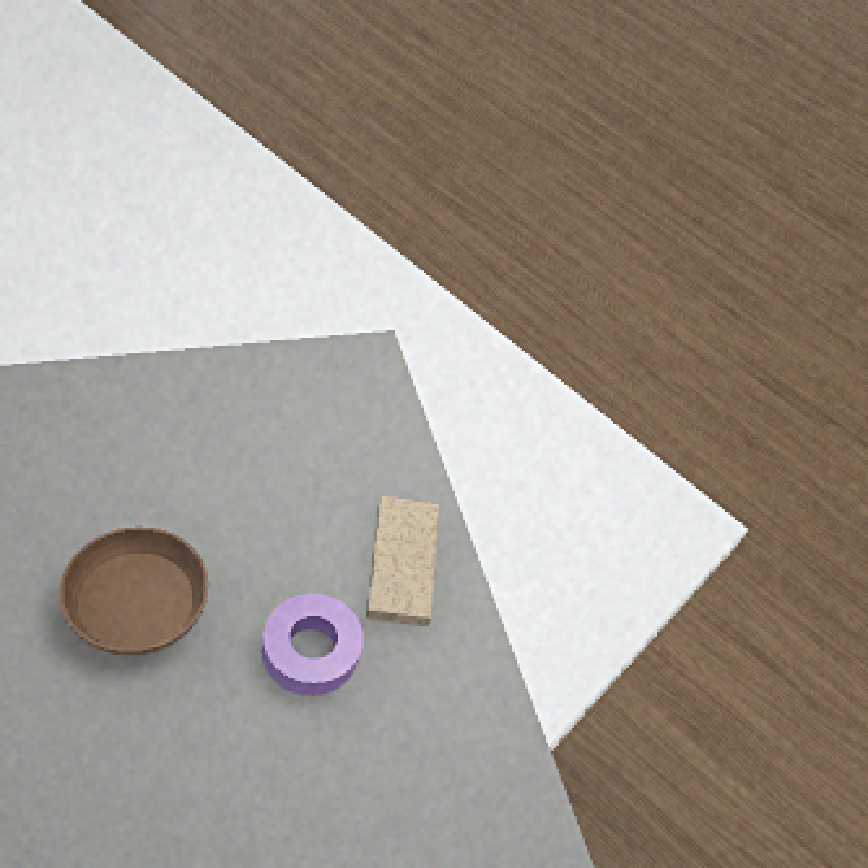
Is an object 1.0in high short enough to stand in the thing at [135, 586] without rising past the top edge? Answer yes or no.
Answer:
no
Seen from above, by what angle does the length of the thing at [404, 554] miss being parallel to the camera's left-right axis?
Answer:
87°
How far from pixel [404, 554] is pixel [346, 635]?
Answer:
3.2in
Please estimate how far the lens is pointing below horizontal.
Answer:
50°
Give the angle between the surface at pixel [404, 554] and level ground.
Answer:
0°
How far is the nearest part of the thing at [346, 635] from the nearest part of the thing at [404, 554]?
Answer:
0.5in
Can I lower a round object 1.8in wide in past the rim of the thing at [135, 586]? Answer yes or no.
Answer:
yes
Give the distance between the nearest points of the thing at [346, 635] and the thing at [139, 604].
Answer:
1.7in
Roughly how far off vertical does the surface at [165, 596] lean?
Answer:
90°
